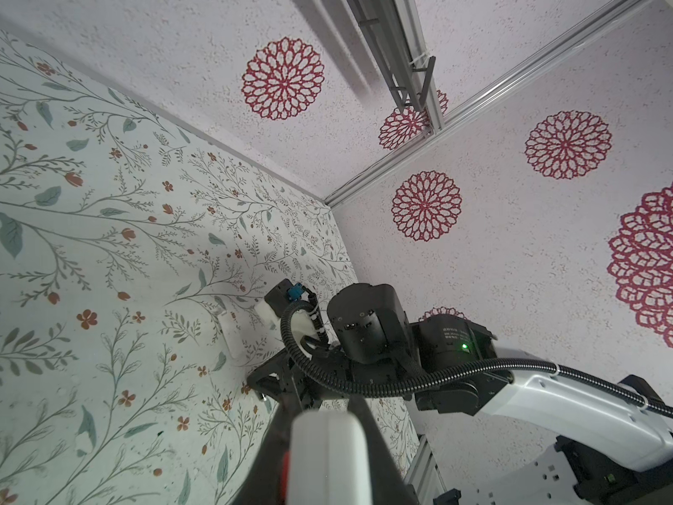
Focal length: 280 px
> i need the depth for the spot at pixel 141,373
279 millimeters
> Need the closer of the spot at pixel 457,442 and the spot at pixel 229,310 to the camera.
The spot at pixel 229,310
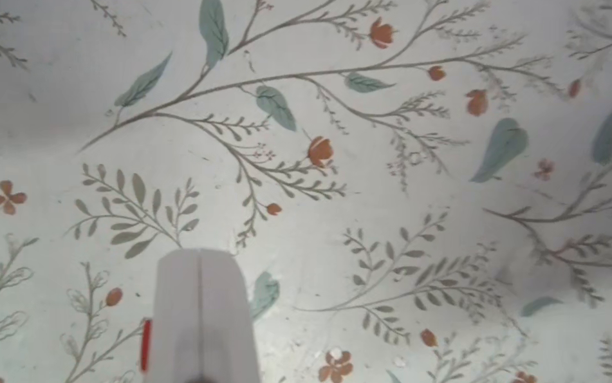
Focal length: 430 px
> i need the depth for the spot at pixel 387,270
216 millimeters
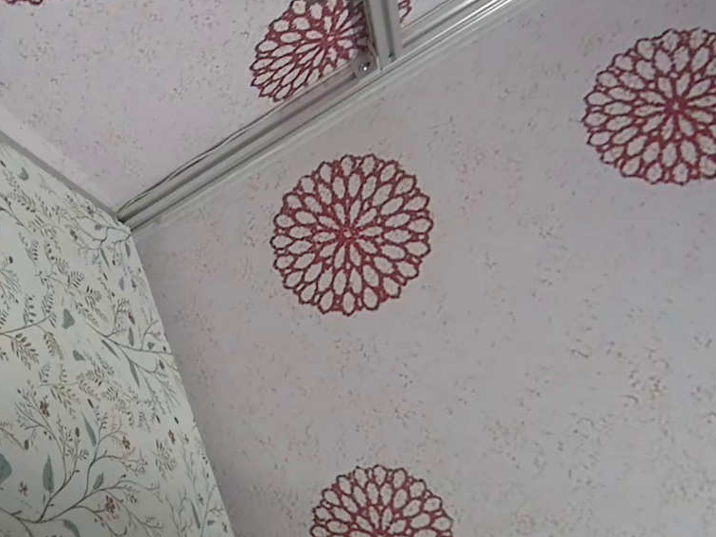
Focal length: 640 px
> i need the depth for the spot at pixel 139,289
829 millimeters
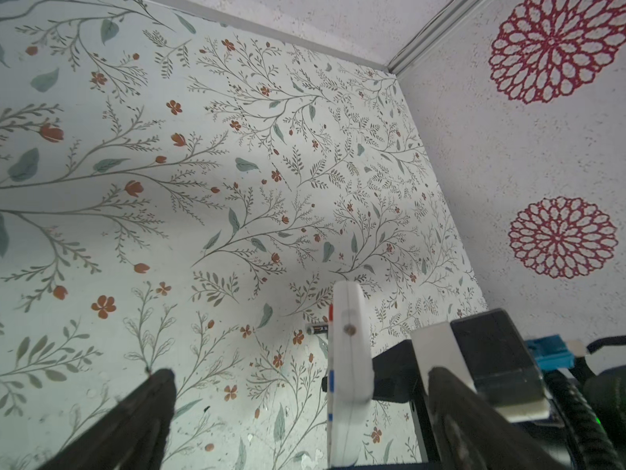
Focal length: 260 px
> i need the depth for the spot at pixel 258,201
336 millimeters
